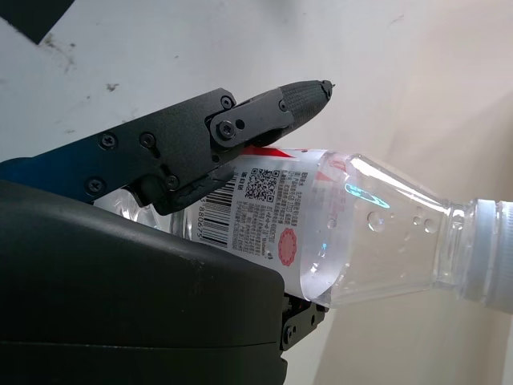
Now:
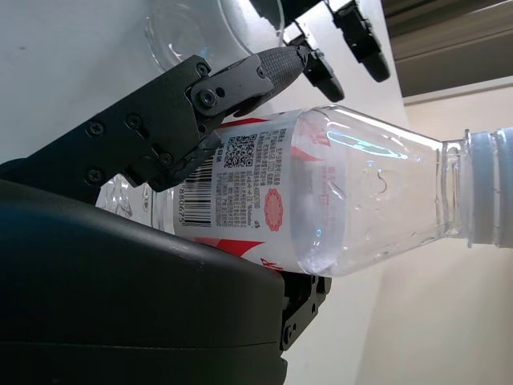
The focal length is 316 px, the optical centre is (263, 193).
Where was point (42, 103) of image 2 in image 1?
out of view
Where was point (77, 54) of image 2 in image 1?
out of view
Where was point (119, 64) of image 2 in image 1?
out of view
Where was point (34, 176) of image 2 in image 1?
on the gripper
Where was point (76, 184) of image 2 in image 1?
on the gripper
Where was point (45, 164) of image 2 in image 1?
on the gripper
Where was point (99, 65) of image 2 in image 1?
out of view
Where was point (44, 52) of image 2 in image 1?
out of view
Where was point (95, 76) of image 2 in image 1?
out of view
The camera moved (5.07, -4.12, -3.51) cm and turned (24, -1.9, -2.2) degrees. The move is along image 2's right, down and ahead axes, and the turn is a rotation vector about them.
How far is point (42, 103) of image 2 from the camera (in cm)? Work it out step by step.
Match in image 1: out of view, so can't triangulate
Depth ≈ 17.9 cm
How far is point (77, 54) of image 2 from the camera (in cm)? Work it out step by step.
Match in image 1: out of view, so can't triangulate
Depth ≈ 19.6 cm
